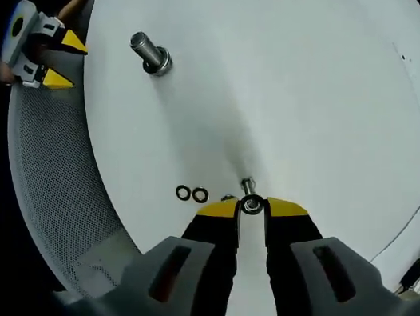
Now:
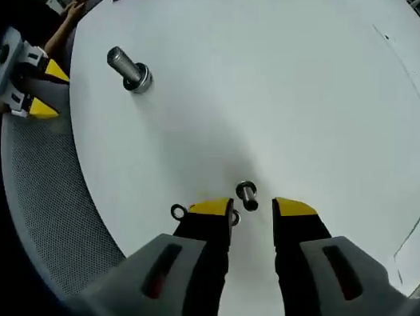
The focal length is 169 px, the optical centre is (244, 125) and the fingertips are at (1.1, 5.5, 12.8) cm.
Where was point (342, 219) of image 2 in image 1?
[332, 221]
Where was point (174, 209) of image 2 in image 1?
[179, 189]
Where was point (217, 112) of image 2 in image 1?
[231, 107]
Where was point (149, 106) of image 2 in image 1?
[167, 91]
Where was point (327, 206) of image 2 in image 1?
[319, 207]
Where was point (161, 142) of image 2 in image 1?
[175, 127]
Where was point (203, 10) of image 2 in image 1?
out of view
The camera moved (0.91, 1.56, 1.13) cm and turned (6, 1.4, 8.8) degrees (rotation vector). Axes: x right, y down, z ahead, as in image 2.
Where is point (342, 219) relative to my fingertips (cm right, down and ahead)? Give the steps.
Same point in image 1: (332, 221)
Lens distortion: too large to triangulate
Estimated depth ~ 15.6 cm
Right of the camera ~ 11.9 cm
Down from the camera ~ 11.4 cm
From the fingertips = (right, down, depth) - fingertips = (11.9, 11.4, 15.6) - (1.1, 5.5, 12.8) = (10.8, 5.9, 2.8) cm
Would the fingertips close on that exact spot? no
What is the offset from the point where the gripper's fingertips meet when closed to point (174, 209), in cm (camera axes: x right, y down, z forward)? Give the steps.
Same point in image 1: (179, 189)
Lens distortion: too large to triangulate
Estimated depth ~ 15.1 cm
Right of the camera ~ -7.4 cm
Down from the camera ~ 8.8 cm
From the fingertips = (right, down, depth) - fingertips = (-7.4, 8.8, 15.1) - (1.1, 5.5, 12.8) = (-8.5, 3.3, 2.3) cm
Would the fingertips close on that exact spot? no
